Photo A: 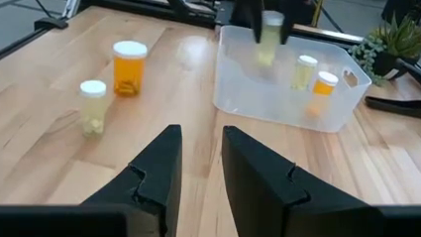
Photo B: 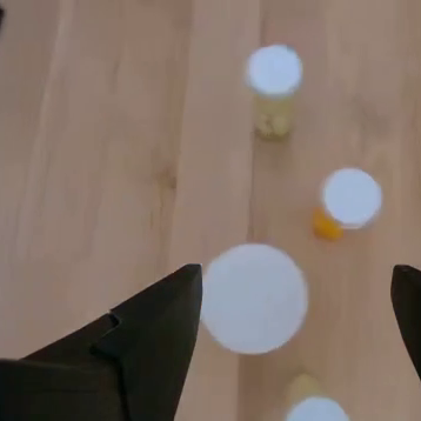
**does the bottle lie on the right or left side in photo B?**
right

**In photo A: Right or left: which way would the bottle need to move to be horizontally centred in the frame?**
right

